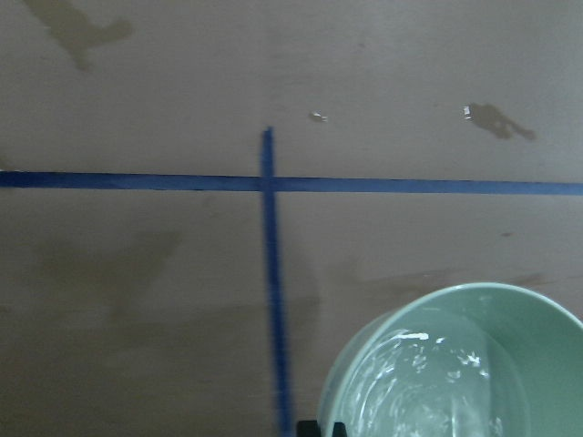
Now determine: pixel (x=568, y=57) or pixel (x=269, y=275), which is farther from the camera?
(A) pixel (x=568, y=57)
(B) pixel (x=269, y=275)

A

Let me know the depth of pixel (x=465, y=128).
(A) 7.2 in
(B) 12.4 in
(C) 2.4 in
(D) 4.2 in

B

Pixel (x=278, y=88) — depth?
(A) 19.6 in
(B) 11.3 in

B

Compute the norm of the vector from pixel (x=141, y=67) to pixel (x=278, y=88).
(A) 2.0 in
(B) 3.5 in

B

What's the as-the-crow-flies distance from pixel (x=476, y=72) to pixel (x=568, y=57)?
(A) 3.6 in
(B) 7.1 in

A

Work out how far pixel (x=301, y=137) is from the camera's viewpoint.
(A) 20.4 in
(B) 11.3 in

B

